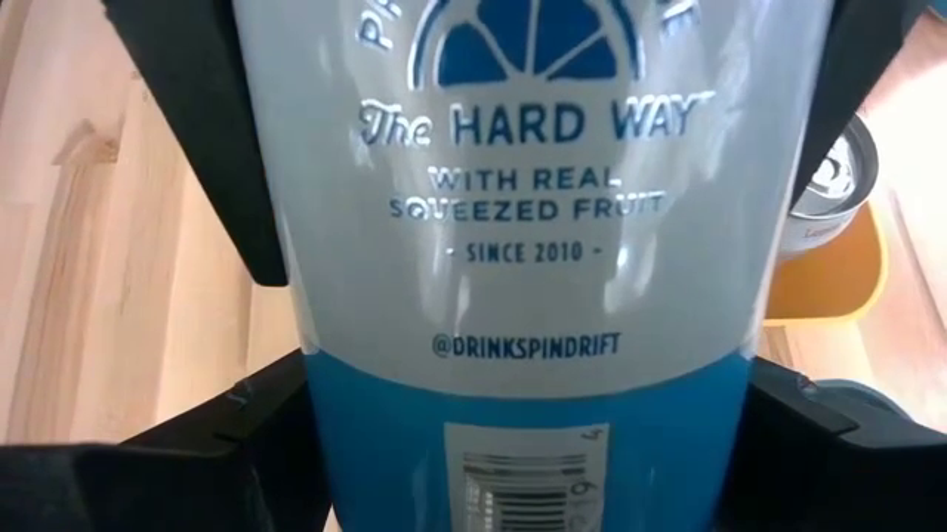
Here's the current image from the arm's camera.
Moving the silver can near 839,189 only sideways to close the gap with the white-and-blue soda can near 530,149, does it go right or left?
=> left
Would a robot that believes the white-and-blue soda can near 530,149 is further right than the silver can near 839,189 in this view be mistaken?
=> yes
If the camera may only move in a straight line, which of the silver can near 839,189 or the white-and-blue soda can near 530,149 is the longer trip to bump?
=> the silver can
